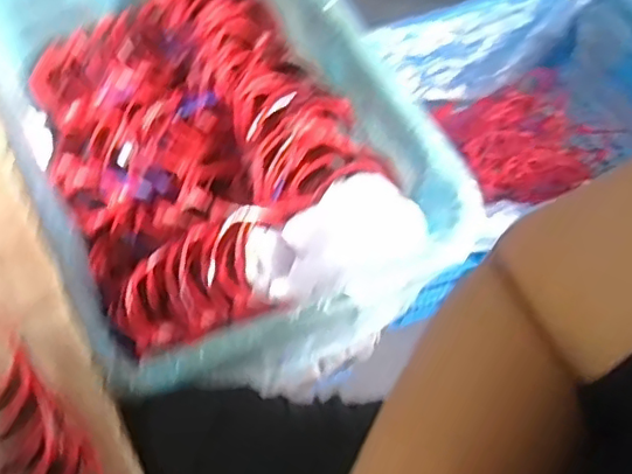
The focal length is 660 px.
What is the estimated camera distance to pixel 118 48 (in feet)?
3.475

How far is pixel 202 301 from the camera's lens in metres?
0.735

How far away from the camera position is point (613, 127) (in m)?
1.606

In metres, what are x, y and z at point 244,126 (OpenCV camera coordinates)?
(-0.102, -0.150, 0.920)

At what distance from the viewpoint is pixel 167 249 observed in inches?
30.81

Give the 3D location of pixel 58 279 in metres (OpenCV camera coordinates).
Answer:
(-0.251, 0.042, 0.617)

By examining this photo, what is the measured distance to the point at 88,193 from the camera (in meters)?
0.895

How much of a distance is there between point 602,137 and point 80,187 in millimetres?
1225

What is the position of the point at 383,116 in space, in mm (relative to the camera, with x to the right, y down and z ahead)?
(77, -144, 831)

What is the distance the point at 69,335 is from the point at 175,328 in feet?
0.468

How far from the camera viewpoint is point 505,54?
1464 millimetres

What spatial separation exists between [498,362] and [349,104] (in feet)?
2.007

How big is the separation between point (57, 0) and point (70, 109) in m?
0.180

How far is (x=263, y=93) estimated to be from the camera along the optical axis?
925 millimetres

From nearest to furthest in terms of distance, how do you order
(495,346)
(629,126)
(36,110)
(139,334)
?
(495,346), (139,334), (36,110), (629,126)

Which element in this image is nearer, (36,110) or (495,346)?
(495,346)

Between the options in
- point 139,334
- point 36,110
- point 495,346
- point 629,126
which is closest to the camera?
point 495,346

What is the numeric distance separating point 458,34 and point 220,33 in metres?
0.646

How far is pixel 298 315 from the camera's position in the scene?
0.672 meters

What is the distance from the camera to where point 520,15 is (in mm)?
1462

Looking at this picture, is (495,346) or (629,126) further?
(629,126)

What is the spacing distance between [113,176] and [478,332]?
67.7cm
